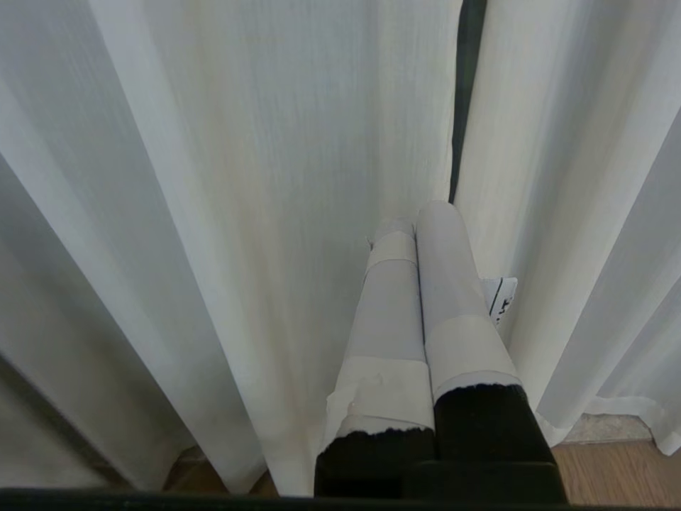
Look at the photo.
The actual distance between point (628, 470) and point (657, 186) is close to 61.7cm.
The photo places point (657, 186) at a depth of 45.5cm.
The depth at point (121, 122) is 42.1cm.
Relative to the camera, point (342, 152) sits at a depth of 43.2cm.
